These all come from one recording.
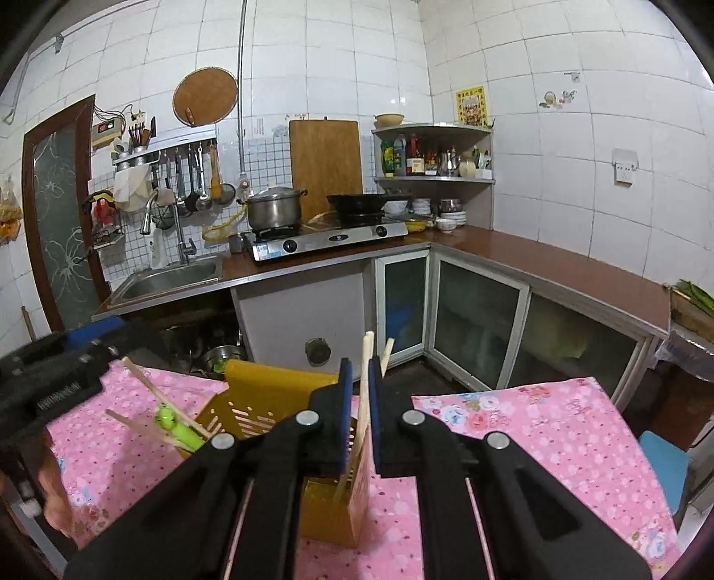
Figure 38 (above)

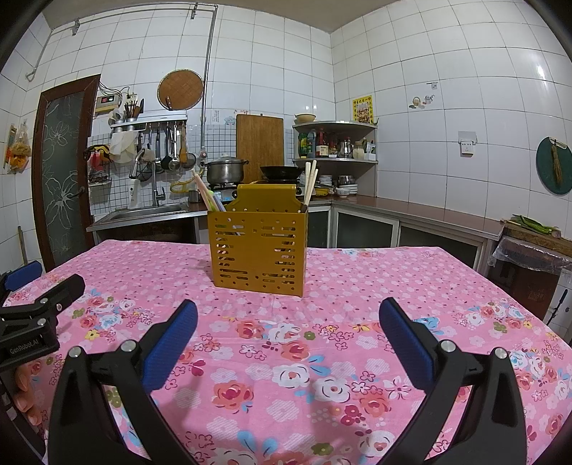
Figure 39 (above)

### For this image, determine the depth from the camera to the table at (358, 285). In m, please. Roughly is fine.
~0.4 metres

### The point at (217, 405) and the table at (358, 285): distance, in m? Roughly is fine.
~0.3 metres

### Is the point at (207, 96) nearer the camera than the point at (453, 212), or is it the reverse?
The point at (453, 212)

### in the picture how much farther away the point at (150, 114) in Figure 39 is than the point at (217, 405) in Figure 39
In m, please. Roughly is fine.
~1.1 metres

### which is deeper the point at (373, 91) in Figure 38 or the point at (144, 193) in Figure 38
The point at (373, 91) in Figure 38

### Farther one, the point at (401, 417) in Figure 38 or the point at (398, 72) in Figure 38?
The point at (398, 72) in Figure 38

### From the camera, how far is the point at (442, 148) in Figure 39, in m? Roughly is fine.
~1.2 metres

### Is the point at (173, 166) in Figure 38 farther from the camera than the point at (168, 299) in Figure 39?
Yes

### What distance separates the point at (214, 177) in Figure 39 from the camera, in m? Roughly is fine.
~1.3 metres

